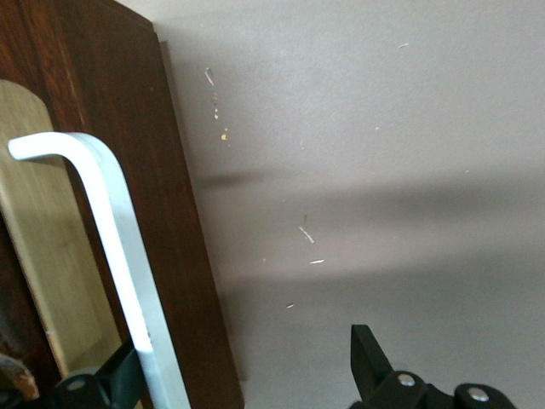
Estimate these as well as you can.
fingertip move to the white bar at <119, 255> (L/R, U/D, F/B):
left 45 mm, up 49 mm, back 43 mm
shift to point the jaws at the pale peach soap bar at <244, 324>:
not found
